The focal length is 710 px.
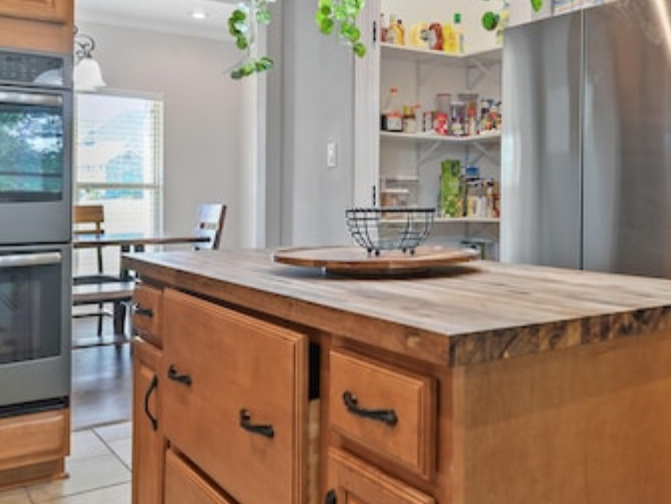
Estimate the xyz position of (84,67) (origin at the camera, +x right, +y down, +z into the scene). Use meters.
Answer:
(-1.81, -1.37, 5.56)

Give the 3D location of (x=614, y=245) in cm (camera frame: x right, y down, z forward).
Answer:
(103, -2, 252)

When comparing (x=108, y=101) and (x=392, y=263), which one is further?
(x=108, y=101)

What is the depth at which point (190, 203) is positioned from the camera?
6.98 m

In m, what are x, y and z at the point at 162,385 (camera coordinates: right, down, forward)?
(-0.38, 0.30, 1.73)

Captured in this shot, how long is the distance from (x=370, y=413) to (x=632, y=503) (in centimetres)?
40

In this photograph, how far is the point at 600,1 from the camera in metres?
2.75

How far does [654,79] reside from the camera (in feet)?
7.63

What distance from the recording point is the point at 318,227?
4.09 metres

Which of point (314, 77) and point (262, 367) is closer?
point (262, 367)

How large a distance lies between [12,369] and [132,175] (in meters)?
4.23

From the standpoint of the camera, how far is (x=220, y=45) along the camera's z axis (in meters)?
6.99

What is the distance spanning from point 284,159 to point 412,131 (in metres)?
0.80

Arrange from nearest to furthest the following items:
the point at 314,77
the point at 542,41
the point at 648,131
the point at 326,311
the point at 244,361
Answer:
the point at 326,311, the point at 244,361, the point at 648,131, the point at 542,41, the point at 314,77

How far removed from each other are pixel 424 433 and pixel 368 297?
1.01ft

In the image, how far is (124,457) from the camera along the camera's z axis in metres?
3.12

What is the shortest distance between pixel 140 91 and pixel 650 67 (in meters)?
5.24

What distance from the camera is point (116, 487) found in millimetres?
2816

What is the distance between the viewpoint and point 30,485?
286 centimetres

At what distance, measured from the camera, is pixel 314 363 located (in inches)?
45.4

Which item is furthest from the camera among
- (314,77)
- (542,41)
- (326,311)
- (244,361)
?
(314,77)

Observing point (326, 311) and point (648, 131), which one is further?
point (648, 131)

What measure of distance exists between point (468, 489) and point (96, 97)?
20.7ft
